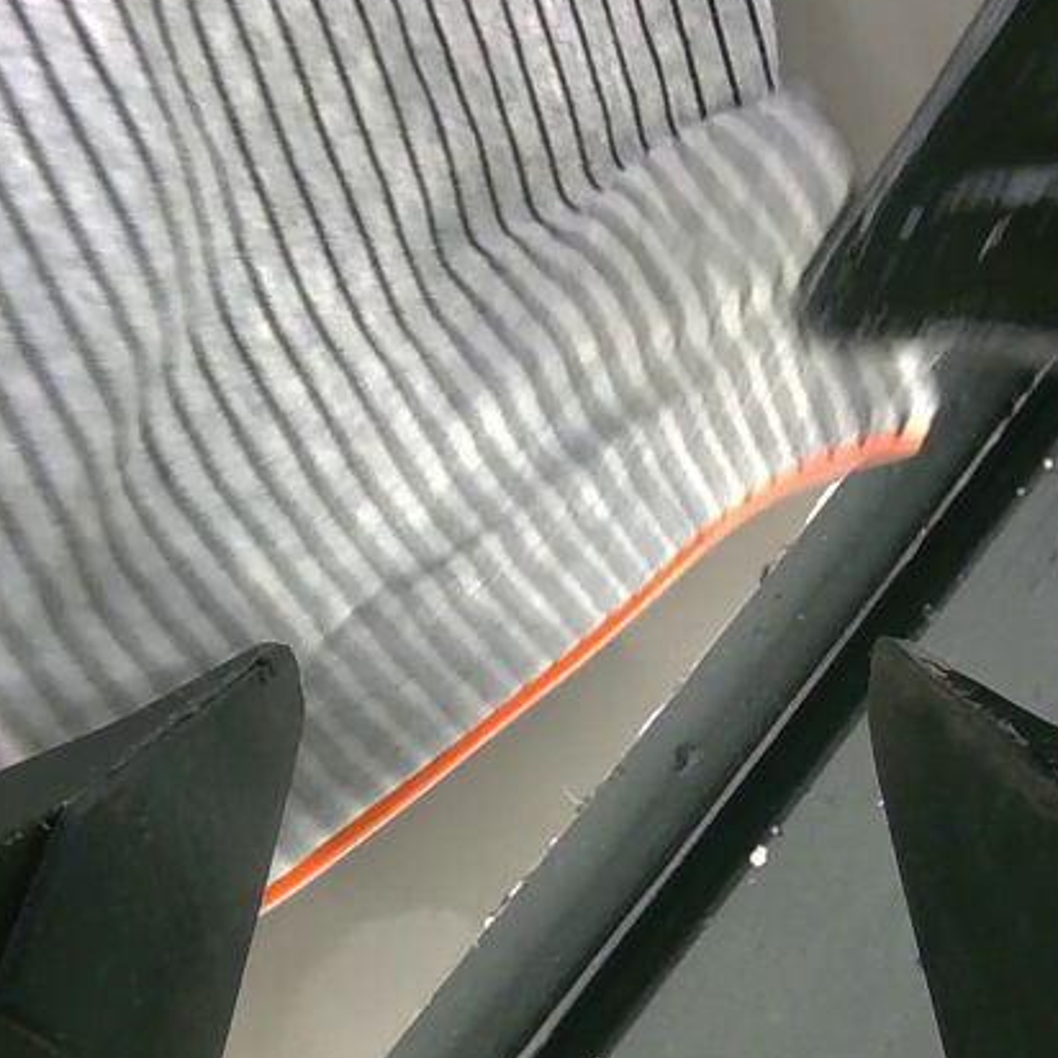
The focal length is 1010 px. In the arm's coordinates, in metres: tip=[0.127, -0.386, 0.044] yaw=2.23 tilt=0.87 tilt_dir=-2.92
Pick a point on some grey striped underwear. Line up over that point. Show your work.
Grey striped underwear: at (227, 286)
Spot straight below the gripper: (521, 639)
Offset right in the image ≈ -0.044 m
Offset up in the image ≈ 0.057 m
Image right, in the arm's axes = (cos(yaw), sin(yaw)) = (cos(2.23), sin(2.23)) = (-0.612, 0.790)
Image up, in the arm's axes = (-sin(yaw), cos(yaw)) = (-0.790, -0.612)
Move = offset right · image right + offset up · image up = -0.044 · (-0.612, 0.790) + 0.057 · (-0.790, -0.612) = (-0.018, -0.070) m
New position = tip + move = (0.127, -0.386) + (-0.018, -0.070) = (0.109, -0.456) m
Distance to move = √((-0.018)² + (-0.070)²) = 0.072 m
Lined up to begin with (within 0.02 m)? 0.072 ≥ 0.02, so no
